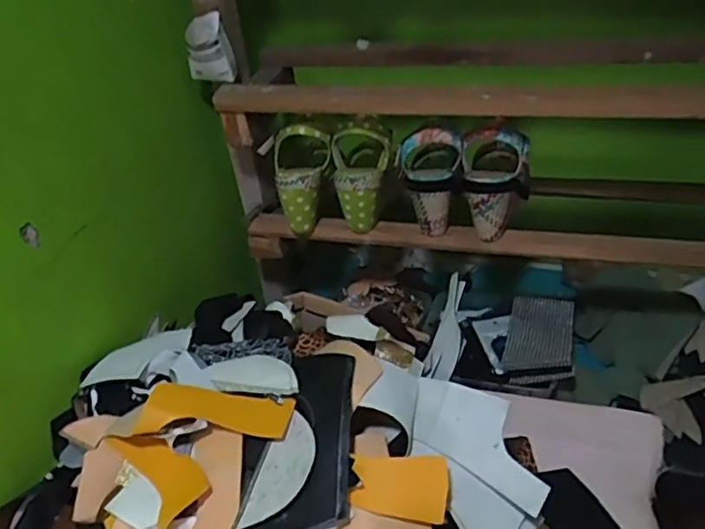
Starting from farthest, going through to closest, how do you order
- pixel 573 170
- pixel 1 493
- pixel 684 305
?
pixel 573 170, pixel 684 305, pixel 1 493

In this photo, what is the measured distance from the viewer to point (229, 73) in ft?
2.728

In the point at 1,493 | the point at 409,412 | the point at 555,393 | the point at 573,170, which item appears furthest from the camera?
the point at 573,170

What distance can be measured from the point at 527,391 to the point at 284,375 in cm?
41.8

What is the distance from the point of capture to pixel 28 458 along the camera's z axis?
63.8 centimetres

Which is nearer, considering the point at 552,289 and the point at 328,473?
the point at 328,473

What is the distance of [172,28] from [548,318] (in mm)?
674

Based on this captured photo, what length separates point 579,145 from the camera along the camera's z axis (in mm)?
1019

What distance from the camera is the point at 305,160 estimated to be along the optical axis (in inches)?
40.40

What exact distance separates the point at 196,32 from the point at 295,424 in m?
0.546

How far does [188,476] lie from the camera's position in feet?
1.744

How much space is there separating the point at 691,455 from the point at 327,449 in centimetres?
54.1

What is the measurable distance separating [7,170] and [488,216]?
0.533 meters

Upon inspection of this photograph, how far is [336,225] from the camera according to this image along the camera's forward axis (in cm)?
87.1

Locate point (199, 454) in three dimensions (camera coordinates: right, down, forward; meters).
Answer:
(-0.134, 0.166, 0.545)

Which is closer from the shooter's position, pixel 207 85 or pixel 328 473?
pixel 328 473

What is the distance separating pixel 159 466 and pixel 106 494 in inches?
2.21

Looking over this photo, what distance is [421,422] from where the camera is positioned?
557 millimetres

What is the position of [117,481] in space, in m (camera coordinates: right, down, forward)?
(-0.205, 0.189, 0.543)

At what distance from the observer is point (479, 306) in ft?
3.283

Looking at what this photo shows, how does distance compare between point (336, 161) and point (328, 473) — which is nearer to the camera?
point (328, 473)

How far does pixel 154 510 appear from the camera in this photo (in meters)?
0.504

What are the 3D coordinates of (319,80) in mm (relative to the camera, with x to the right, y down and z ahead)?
(-51, -287, 973)
